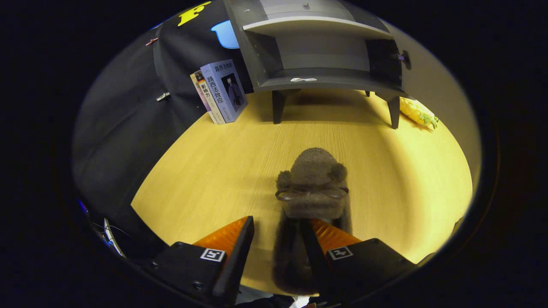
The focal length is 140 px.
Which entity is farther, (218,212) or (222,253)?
(218,212)

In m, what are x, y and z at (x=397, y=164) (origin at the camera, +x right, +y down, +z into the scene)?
(0.242, 0.011, 0.208)

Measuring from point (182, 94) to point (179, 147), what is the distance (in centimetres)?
56.6

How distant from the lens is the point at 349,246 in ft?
0.218

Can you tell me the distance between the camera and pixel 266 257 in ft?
0.516

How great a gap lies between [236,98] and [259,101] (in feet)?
0.353

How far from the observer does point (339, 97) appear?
0.428 meters

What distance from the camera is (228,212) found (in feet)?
0.731

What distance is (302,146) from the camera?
296 mm

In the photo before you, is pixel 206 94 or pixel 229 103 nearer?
pixel 206 94

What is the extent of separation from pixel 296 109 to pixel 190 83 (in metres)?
0.745

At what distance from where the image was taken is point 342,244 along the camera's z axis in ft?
0.254

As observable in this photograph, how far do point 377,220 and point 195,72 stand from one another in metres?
0.579

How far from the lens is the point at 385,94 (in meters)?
0.185

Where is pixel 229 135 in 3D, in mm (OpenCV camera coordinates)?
(-141, -81, 389)

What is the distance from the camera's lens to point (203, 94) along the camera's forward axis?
0.358 m

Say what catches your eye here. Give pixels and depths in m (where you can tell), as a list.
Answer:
- paler shelf (317, 23)
- light wooden table (205, 171): 0.308 m
- dark grey shoe cabinet (325, 55)
- fuzzy brown slipper (314, 184)
- small white scrap (300, 79): 0.256 m

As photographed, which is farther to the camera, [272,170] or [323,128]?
[323,128]
